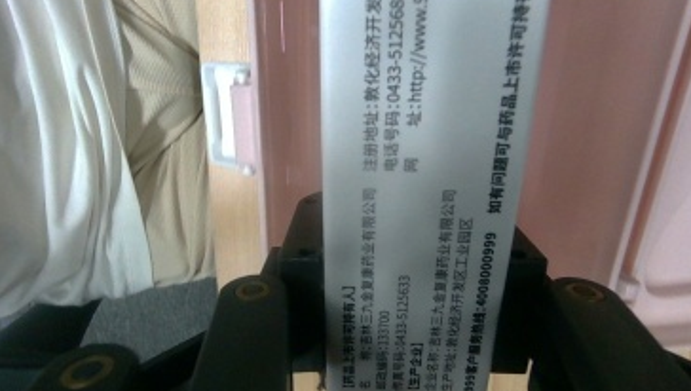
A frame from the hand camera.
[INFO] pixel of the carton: (426,122)
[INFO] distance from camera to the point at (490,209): 2.5 inches
